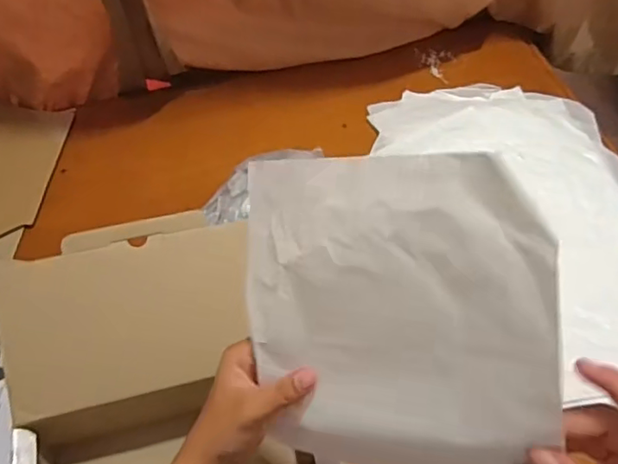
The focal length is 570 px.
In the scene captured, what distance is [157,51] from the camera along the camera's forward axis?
0.811m

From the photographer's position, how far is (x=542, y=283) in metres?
0.261

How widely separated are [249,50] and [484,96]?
37.0cm

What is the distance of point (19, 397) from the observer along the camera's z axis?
528 millimetres

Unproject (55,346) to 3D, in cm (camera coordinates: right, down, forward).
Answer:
(-23.8, 10.8, 53.6)

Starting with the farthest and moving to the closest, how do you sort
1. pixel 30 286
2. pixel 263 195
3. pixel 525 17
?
1. pixel 525 17
2. pixel 30 286
3. pixel 263 195

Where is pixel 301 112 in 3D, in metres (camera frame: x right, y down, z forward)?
(-0.012, -0.184, 0.874)

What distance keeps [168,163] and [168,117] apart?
3.84 inches

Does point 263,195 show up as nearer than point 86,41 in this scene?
Yes

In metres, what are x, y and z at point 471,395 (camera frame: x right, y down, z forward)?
(0.089, 0.089, 0.309)

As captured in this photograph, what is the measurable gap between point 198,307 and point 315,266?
0.811 ft

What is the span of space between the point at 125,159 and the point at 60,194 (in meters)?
0.100

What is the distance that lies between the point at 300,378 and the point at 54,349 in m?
0.284

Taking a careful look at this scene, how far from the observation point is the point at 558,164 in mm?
778

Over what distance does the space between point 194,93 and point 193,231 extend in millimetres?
388

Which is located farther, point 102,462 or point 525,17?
point 525,17

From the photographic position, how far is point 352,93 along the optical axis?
905 mm

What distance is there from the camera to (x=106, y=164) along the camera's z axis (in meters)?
0.776

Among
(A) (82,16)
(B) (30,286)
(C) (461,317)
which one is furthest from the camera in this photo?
(A) (82,16)

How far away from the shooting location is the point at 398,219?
0.304 m

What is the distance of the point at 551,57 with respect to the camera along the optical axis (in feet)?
3.370

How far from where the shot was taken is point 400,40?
0.937m

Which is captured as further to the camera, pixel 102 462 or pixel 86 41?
pixel 86 41
